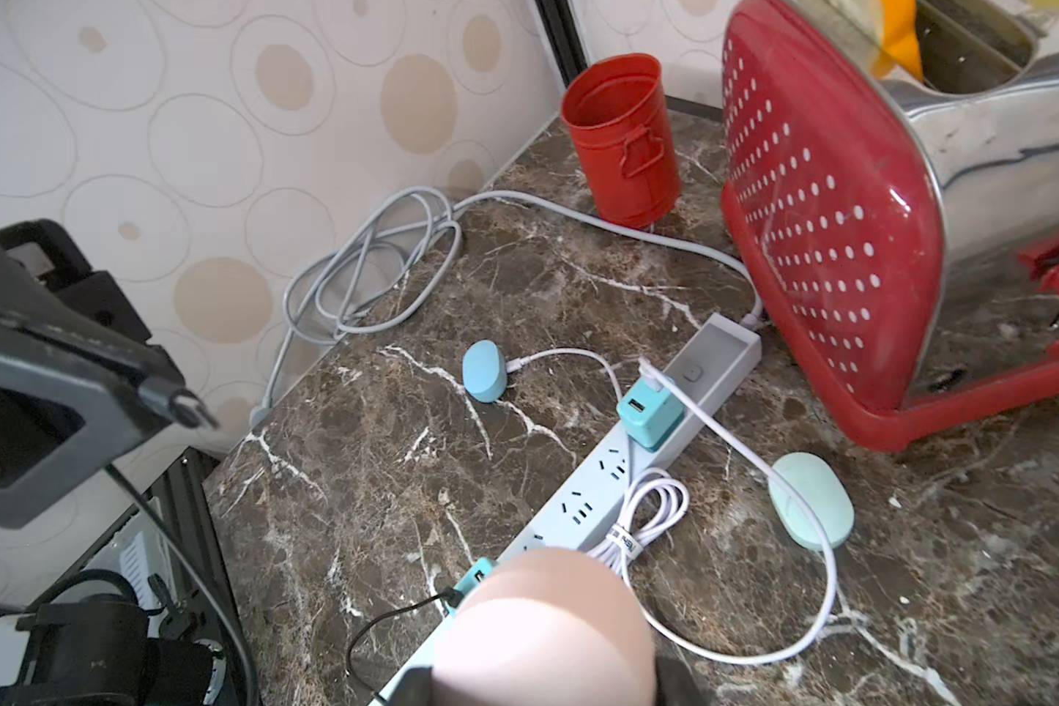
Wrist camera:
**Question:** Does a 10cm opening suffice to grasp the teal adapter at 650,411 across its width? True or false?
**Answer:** True

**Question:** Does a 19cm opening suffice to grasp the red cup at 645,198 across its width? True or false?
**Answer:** True

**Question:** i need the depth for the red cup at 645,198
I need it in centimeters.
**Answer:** 48.9cm

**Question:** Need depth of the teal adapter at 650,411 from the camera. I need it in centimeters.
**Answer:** 33.0cm

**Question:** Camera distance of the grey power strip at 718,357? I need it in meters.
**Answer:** 0.378m

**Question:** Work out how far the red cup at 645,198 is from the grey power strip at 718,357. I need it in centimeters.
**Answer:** 19.6cm

